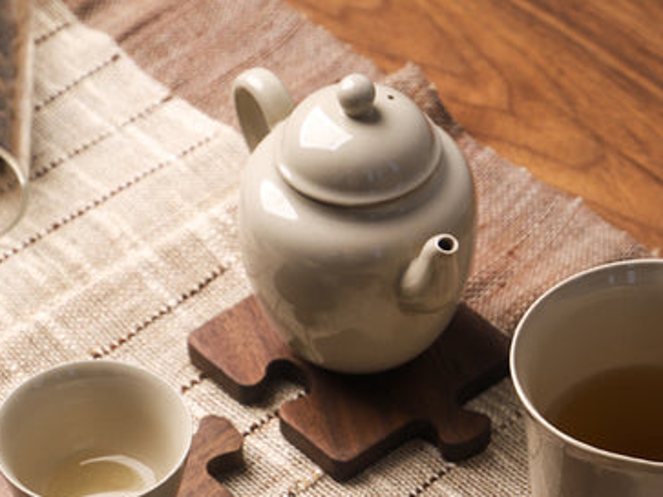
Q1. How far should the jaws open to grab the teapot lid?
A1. 5cm

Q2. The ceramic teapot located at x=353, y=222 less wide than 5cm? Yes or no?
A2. no

